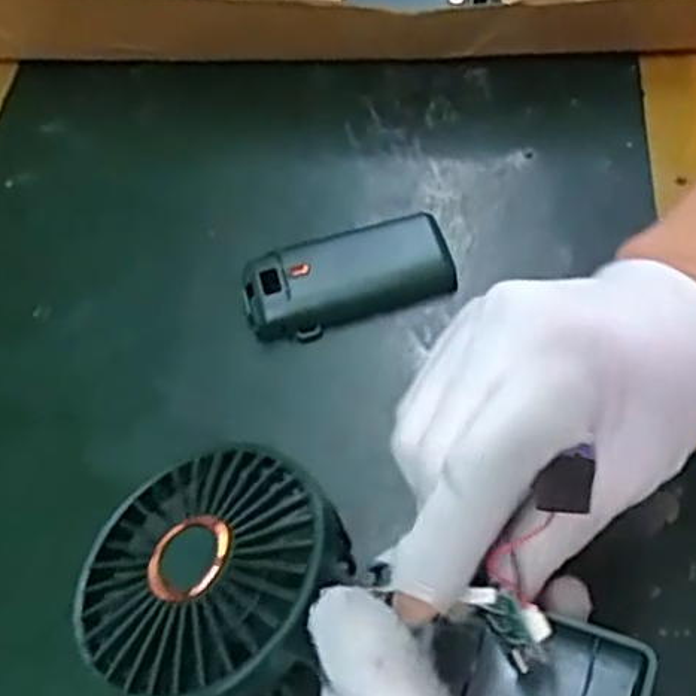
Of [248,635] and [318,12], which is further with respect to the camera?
[318,12]

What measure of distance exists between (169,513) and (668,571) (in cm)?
18.0

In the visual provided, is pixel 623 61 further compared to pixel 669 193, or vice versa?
pixel 623 61

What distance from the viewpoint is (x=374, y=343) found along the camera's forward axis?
41.6cm

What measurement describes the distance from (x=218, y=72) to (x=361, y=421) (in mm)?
249

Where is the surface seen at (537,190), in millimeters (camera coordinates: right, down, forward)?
(93, -78, 450)

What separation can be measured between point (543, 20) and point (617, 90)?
5.7cm

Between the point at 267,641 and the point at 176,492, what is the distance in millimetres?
70

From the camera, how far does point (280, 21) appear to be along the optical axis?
0.487m

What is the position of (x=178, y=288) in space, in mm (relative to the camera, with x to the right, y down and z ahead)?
(-78, -28, 445)

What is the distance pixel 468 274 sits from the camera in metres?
0.430

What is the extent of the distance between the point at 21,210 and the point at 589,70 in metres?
0.305

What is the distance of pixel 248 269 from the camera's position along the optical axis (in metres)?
0.438

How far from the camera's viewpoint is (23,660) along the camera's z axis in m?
0.362

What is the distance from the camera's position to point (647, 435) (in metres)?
0.260

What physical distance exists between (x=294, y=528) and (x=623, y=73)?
0.323 metres

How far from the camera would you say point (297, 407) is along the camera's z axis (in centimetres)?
40.1

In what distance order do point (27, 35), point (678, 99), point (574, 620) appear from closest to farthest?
point (574, 620)
point (678, 99)
point (27, 35)

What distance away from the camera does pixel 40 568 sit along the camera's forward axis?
0.377m

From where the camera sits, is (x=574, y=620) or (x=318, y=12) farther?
(x=318, y=12)

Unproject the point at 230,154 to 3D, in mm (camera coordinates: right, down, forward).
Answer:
(-61, -103, 500)

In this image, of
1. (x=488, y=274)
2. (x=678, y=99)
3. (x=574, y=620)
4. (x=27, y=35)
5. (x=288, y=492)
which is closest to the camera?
(x=574, y=620)

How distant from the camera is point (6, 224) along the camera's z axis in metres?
0.487
